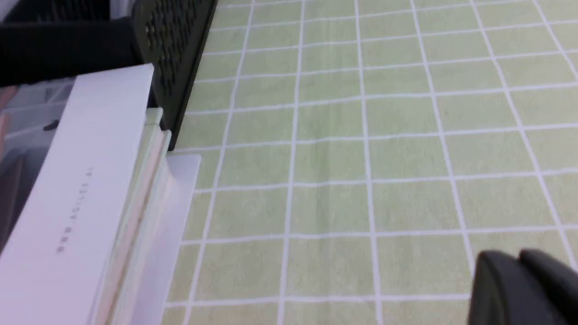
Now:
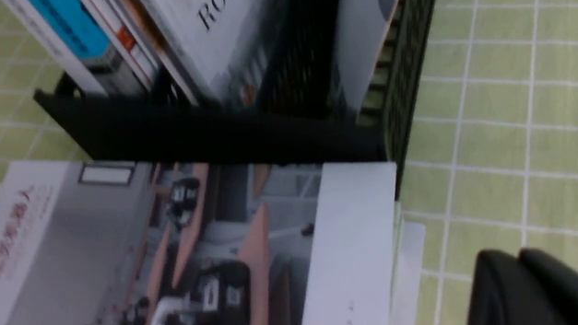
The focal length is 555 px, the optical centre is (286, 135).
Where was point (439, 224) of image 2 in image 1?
[215, 153]
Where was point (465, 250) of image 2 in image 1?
[239, 169]
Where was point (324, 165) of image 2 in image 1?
[78, 76]
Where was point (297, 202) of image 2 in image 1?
[43, 107]
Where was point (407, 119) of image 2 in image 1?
[187, 77]
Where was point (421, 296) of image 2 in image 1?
[194, 213]
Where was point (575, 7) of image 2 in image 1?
out of view
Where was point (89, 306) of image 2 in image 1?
out of view
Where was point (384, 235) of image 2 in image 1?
[134, 113]
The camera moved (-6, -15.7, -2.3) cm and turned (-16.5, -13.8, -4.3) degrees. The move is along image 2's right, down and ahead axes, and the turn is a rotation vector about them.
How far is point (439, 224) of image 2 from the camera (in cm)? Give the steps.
In image 1: (215, 153)
Lens distortion: small
With the camera's turn undone = (215, 153) rotated by (16.5, 13.8, 4.3) degrees = (355, -11)
Parallax in y = -11 - 224 = -235 px
Pixels from centre = -11 - 135 = -146 px
Depth = (focal length · move down - pixels from centre · move ahead) / parallax = (555 · (-15.7) - (-146) · (-2.3)) / (-235) = (-8713.5 - 335.8) / (-235) = -9049.3 / (-235) = 38.5 cm
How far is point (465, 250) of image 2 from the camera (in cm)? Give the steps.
In image 1: (239, 169)
Lens distortion: small
With the camera's turn undone = (239, 169) rotated by (16.5, 13.8, 4.3) degrees = (379, 7)
Parallax in y = 7 - 250 = -243 px
Pixels from centre = 7 - 135 = -128 px
Depth = (focal length · move down - pixels from centre · move ahead) / parallax = (555 · (-15.7) - (-128) · (-2.3)) / (-243) = (-8713.5 - 294.4) / (-243) = -9007.9 / (-243) = 37.1 cm
